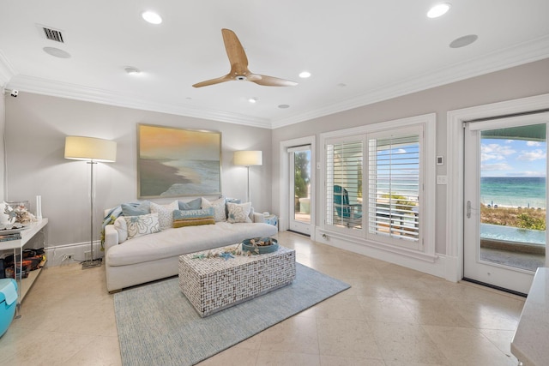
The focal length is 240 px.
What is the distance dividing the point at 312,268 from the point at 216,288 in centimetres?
158

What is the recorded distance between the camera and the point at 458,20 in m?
2.07

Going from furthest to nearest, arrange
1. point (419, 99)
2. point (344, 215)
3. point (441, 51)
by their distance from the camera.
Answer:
point (344, 215), point (419, 99), point (441, 51)

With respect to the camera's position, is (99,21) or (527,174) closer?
(99,21)

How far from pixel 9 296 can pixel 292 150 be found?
4.69 m

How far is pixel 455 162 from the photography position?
2988 millimetres

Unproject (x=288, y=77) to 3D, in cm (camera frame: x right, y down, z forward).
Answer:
(19, -142, 328)

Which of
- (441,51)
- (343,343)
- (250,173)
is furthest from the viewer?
(250,173)

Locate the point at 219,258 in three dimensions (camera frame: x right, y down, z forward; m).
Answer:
(-0.60, 0.82, 2.65)

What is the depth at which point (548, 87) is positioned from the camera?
2406 millimetres

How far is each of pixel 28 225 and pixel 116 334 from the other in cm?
187

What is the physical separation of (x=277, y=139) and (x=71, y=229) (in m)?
4.14

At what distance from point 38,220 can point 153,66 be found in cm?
253

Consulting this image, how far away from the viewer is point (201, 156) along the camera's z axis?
4.80 meters

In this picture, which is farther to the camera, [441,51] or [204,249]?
[204,249]

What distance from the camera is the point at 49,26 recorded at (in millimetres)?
2191

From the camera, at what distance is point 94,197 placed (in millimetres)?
3830

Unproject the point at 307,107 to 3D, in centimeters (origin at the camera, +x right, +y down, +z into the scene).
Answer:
(64, -146, 471)

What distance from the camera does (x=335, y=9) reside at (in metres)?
1.95

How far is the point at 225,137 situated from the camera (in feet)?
16.9

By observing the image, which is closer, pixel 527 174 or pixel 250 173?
pixel 527 174

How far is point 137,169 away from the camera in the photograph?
4172 mm

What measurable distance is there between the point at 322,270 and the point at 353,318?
3.69ft
